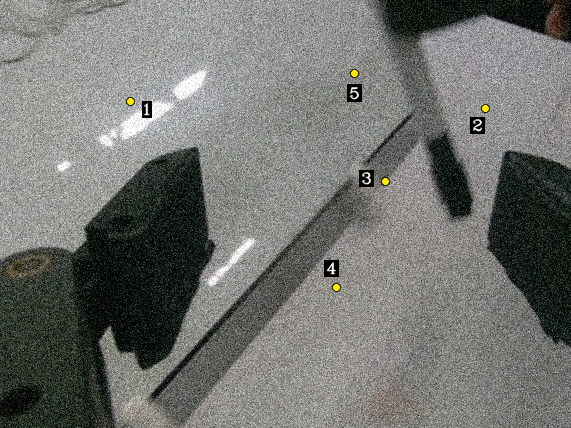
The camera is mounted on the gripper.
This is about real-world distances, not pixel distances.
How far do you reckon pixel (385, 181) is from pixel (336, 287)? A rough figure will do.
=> around 0.09 m
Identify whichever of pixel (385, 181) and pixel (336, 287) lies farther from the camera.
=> pixel (385, 181)
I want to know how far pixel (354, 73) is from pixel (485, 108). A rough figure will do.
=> around 0.15 m
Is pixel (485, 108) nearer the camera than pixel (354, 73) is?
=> no
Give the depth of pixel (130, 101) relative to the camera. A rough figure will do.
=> around 0.21 m
